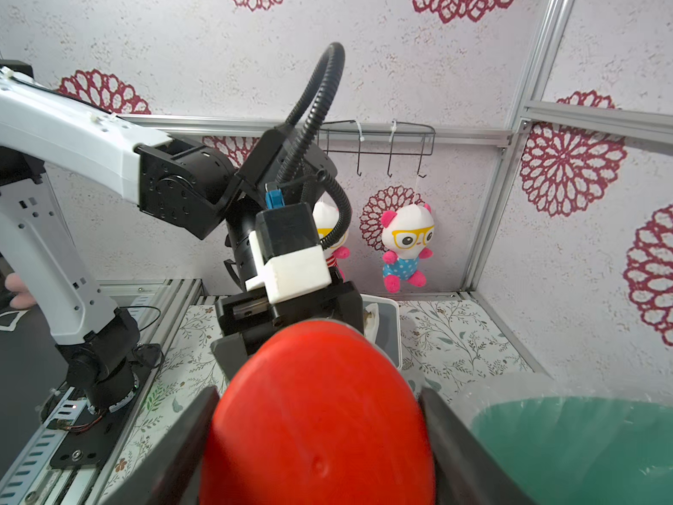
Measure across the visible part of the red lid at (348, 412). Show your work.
True size ≈ 5.9 cm
Endpoints: (214, 412), (421, 412)
Size in pixels = 421 − 214 = 207 px
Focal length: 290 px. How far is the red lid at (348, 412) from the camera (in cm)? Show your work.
Distance = focal length × true size ÷ size in pixels = 290 × 5.9 ÷ 207 = 8.3 cm
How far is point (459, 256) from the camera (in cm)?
77.6
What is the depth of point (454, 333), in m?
0.632
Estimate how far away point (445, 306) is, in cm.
70.6
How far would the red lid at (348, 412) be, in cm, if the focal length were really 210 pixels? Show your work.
Distance = focal length × true size ÷ size in pixels = 210 × 5.9 ÷ 207 = 6.0 cm
